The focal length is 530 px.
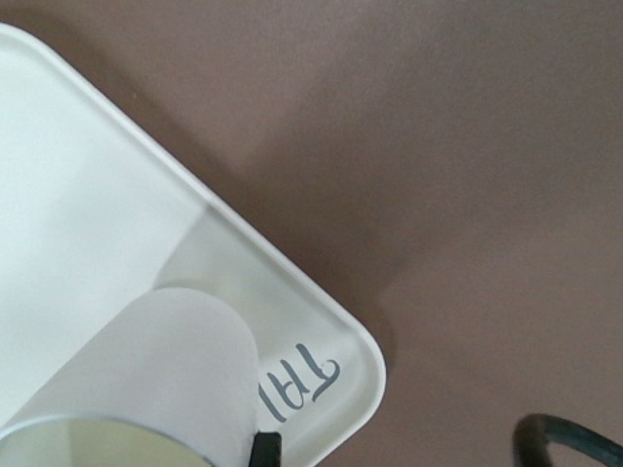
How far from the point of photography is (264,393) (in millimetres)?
229

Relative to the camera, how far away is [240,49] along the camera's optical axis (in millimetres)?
196

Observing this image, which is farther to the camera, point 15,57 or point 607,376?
point 607,376

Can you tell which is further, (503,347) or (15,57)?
(503,347)

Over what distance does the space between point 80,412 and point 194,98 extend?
0.410 feet

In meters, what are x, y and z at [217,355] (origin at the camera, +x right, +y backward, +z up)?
(-0.030, -0.166, -0.039)

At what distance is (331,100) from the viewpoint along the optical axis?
0.201 metres

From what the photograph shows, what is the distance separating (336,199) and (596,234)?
10.7 cm

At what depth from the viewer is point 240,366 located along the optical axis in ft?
0.578

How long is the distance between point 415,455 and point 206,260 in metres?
0.136

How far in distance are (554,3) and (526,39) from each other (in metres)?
0.015

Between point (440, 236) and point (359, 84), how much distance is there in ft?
0.224

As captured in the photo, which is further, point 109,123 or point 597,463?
point 597,463

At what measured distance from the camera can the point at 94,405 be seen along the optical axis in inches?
4.66

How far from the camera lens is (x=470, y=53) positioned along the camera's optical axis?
198mm

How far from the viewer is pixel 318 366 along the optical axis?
8.88 inches

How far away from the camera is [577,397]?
0.237m

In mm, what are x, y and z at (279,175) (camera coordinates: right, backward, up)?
(-13, -208, 23)

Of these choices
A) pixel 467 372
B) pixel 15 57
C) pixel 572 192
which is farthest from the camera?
pixel 467 372

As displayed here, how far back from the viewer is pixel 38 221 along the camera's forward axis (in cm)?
20.7

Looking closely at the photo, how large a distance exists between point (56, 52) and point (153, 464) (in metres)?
0.155

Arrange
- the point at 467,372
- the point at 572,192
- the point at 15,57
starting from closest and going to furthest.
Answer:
the point at 15,57 < the point at 572,192 < the point at 467,372

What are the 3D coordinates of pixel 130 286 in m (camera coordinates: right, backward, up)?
(-0.076, -0.215, -0.022)
